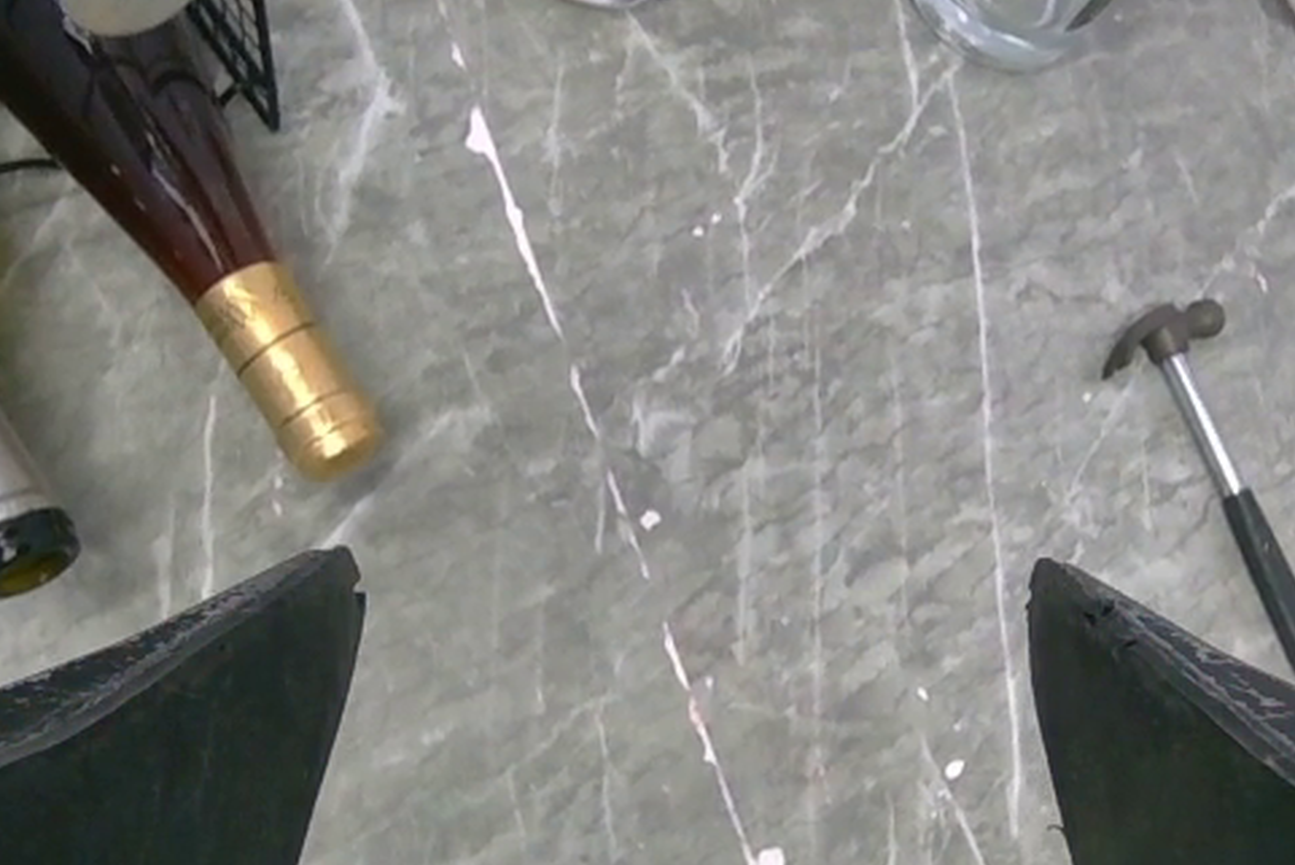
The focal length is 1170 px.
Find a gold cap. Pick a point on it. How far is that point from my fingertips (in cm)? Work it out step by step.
Where the fingertips would meet: pixel (689, 583), depth ≈ 14.9 cm
Gold cap: pixel (251, 311), depth ≈ 34.2 cm
Forward = object depth - fingertip depth = 34.2 - 14.9 = 19.3 cm
Right of the fingertips ≈ -13.7 cm
Down from the fingertips ≈ -5.7 cm
Distance = √(forward² + right² + down²) = √(19.3² + (-13.7)² + (-5.7)²) = 24.3 cm
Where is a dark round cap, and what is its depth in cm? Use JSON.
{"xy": [22, 548], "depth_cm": 29.2}
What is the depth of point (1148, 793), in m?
0.11
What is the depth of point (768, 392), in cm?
45.0
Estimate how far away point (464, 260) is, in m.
0.43
